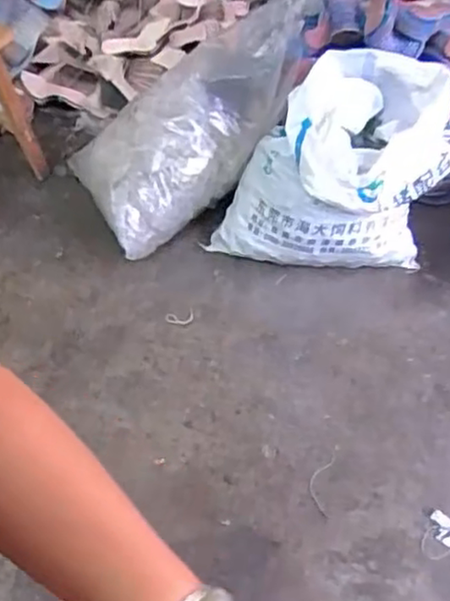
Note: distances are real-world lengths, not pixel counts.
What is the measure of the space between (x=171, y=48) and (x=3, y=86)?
58.2 centimetres

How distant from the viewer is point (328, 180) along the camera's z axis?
1.656 meters

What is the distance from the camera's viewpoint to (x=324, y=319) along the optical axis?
1.750 metres

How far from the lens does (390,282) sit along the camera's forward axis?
1847mm

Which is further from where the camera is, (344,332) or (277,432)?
(344,332)

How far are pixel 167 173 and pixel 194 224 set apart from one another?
18.7 centimetres

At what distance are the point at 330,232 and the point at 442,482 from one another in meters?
0.670

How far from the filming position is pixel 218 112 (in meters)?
1.814

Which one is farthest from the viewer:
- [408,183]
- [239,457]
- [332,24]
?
[332,24]

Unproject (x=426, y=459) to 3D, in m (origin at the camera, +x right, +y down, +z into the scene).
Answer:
(0.458, 0.362, 1.510)

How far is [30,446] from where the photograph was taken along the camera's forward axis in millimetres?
359

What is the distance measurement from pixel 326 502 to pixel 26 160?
1415mm

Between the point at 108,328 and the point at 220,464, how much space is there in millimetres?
487

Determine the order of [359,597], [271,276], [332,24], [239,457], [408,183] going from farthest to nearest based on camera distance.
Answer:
[332,24] → [271,276] → [408,183] → [239,457] → [359,597]

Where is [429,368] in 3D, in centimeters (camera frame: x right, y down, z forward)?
(50.4, 17.1, 166.7)

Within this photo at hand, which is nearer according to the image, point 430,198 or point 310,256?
point 310,256

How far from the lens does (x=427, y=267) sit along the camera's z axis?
6.494 feet

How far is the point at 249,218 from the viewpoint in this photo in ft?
5.994

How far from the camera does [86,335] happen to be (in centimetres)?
172.6

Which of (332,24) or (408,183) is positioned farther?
(332,24)

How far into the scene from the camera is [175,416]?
155.9 cm

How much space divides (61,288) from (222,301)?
45.7cm

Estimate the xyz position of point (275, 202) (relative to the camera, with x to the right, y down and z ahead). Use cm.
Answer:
(12.8, -25.0, 175.9)
